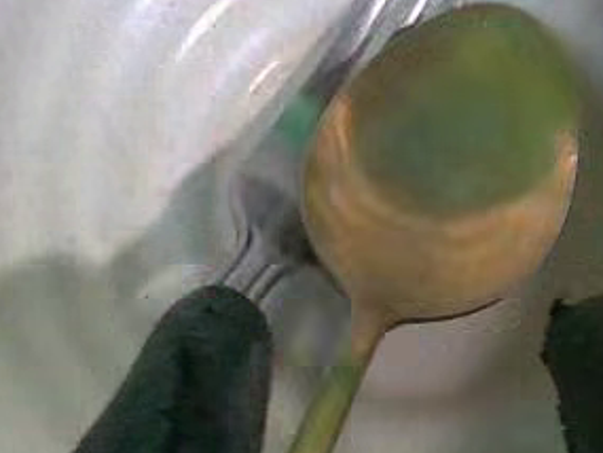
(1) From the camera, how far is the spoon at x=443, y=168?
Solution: That's 11.5 centimeters.
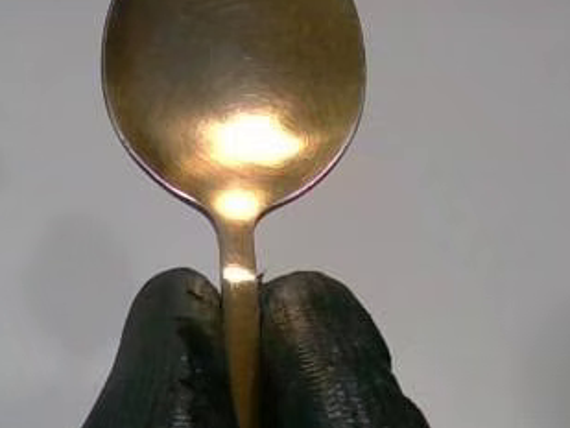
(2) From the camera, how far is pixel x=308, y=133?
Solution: That's 12.2 centimeters.
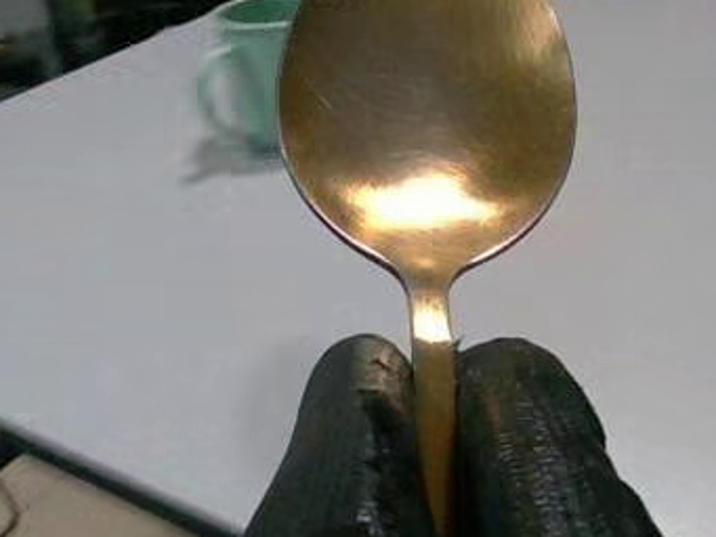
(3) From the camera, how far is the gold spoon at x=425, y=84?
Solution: That's 12.3 centimeters.
